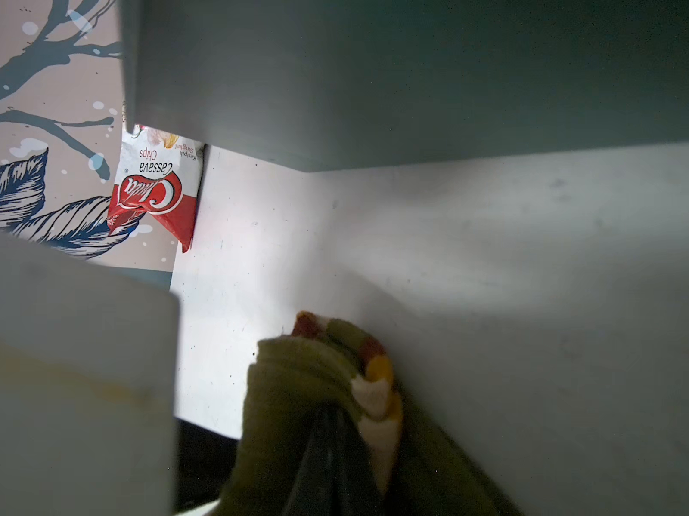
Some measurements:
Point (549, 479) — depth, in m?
About 0.06 metres

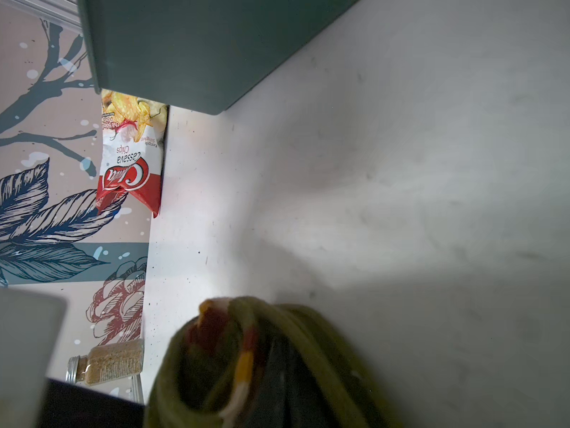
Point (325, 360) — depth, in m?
About 0.08 metres

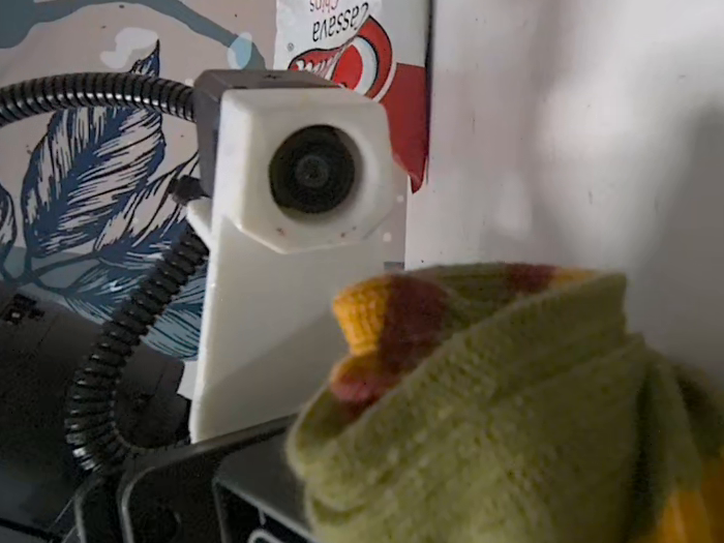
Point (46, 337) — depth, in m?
About 0.24 metres

